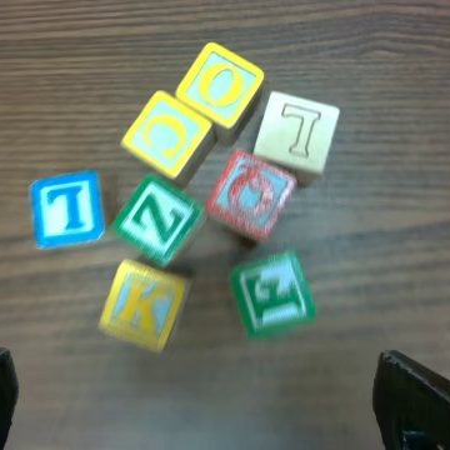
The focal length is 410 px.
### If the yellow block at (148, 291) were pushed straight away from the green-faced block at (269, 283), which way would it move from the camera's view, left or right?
left

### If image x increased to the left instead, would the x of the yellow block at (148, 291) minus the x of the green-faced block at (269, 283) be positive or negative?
positive

